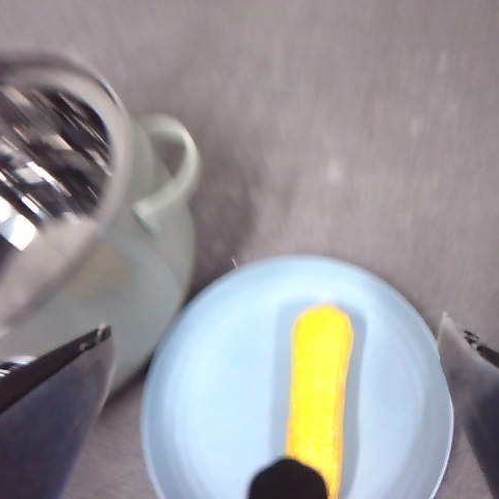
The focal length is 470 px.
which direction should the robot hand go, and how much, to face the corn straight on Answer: 24 mm right and 111 mm down
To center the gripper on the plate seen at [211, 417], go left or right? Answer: Left
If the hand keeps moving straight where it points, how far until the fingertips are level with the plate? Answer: About 145 mm
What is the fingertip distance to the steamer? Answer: About 185 mm
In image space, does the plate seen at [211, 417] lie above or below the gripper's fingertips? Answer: Below
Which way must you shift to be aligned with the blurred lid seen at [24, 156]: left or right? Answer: Left
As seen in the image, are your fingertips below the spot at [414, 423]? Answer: No
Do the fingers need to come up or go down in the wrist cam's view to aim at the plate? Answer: Down
